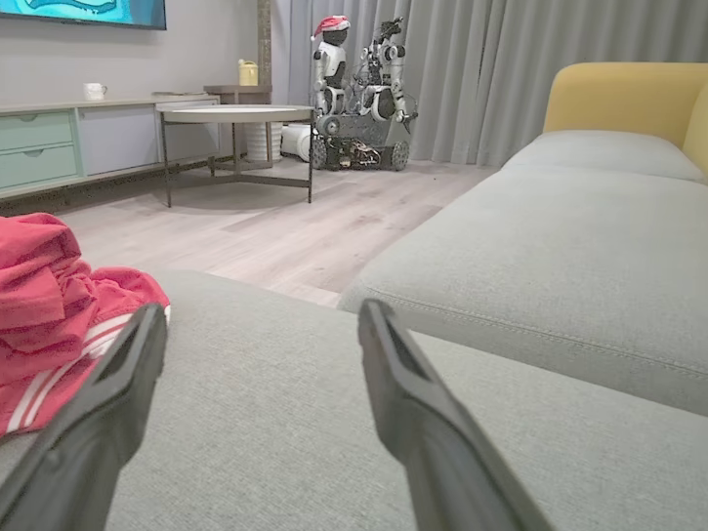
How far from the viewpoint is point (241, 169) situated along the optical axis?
327.0cm

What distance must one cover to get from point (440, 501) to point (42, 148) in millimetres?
2374

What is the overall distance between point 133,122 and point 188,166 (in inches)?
32.37

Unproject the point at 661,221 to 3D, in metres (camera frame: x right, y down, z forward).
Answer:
(0.522, -0.075, 0.940)

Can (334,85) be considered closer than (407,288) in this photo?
No

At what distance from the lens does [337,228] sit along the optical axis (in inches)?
81.02

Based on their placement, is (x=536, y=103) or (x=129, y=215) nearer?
(x=129, y=215)

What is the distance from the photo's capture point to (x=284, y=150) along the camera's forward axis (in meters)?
3.77

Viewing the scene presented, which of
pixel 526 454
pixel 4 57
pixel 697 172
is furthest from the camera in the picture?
pixel 4 57

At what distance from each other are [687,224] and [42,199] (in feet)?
8.46

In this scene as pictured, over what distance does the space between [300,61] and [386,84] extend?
1.03 m

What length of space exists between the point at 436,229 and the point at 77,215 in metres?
1.89

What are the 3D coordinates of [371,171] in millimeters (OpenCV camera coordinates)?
(110, -649, 3434)

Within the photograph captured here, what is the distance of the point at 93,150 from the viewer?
7.025 ft

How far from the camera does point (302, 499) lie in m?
0.26

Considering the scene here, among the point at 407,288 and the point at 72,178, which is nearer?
the point at 407,288

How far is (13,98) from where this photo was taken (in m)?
2.02

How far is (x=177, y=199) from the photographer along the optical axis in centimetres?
243.7

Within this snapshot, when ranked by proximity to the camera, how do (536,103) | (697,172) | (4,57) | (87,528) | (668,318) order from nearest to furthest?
(87,528) < (668,318) < (697,172) < (4,57) < (536,103)

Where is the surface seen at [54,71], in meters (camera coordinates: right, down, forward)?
(-1.485, -0.982, 2.184)

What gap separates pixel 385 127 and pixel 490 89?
2.527 feet

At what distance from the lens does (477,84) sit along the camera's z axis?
361.7 centimetres

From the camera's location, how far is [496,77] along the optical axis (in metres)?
3.56
